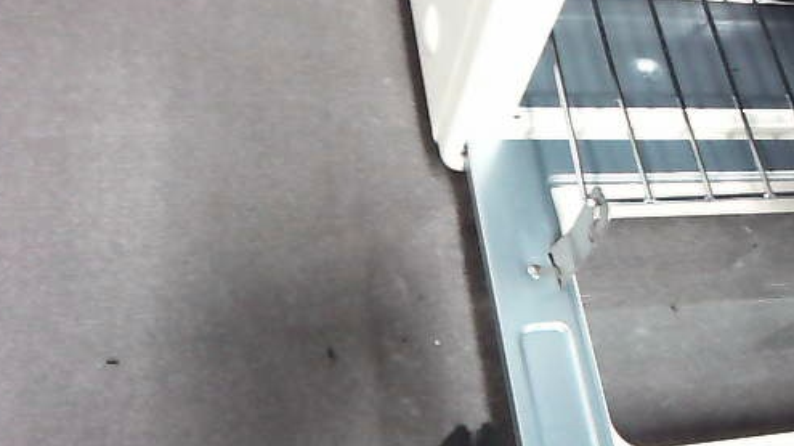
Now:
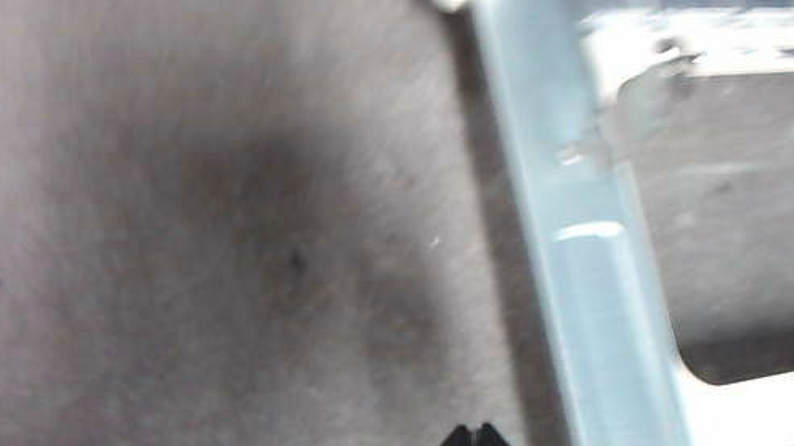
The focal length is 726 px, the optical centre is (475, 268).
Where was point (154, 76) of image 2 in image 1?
[239, 220]
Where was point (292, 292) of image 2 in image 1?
[326, 376]
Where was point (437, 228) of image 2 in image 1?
[439, 332]
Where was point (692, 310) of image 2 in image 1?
[643, 403]
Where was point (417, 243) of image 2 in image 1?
[424, 343]
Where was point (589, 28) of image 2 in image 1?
[557, 181]
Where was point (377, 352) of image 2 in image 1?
[388, 424]
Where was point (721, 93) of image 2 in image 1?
[669, 234]
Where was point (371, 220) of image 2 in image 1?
[389, 324]
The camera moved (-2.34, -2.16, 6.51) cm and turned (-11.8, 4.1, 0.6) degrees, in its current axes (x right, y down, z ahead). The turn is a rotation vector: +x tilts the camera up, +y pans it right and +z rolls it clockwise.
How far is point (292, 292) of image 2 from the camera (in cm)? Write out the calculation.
Same point in image 1: (326, 376)
Lens distortion: small
Without the rotation = (326, 376) rotated by (11.8, -4.1, -0.6) degrees = (273, 228)
Shift in y = 228 - 292 = -64 px
Pixels from centre = 228 - 268 = -40 px
Depth = (focal length * move down - pixels from centre * move ahead) / shift = (726 * (-2.16) - (-40) * 6.51) / (-64) = (-1568.16 - (-260.4)) / (-64) = -1307.76 / (-64) = 20.4 cm
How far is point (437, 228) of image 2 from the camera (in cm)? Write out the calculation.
Same point in image 1: (439, 332)
Lens distortion: small
Without the rotation = (439, 332) rotated by (11.8, -4.1, -0.6) degrees = (386, 182)
Shift in x = 386 - 437 = -51 px
Pixels from centre = 386 - 475 = -89 px
Depth = (focal length * move right - pixels from centre * move ahead) / shift = (726 * (-2.34) - (-89) * 6.51) / (-51) = (-1698.84 - (-579.39)) / (-51) = -1119.45 / (-51) = 21.9 cm
